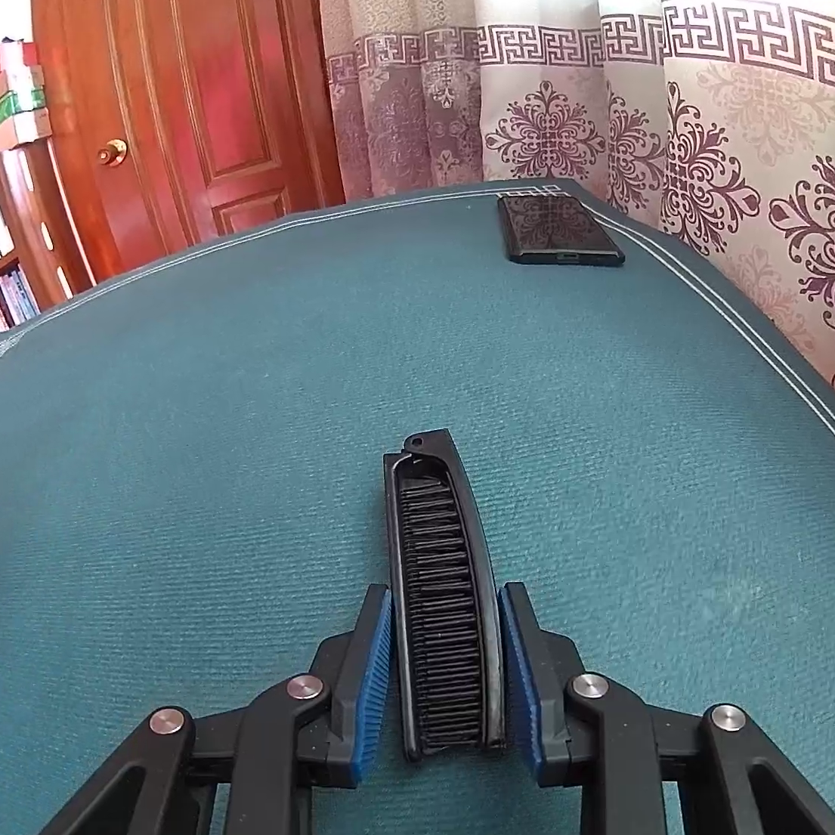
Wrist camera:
Question: Would a student be correct in claiming the camera is closer to the black comb than to the dark phone?
Answer: yes

Question: To make the dark phone as far from the camera as the black comb, which way would the dark phone need to move, away from the camera or toward the camera?
Answer: toward the camera

Question: If this photo were rotated a quarter turn clockwise, which part would the dark phone end up in, top or bottom?
Answer: bottom

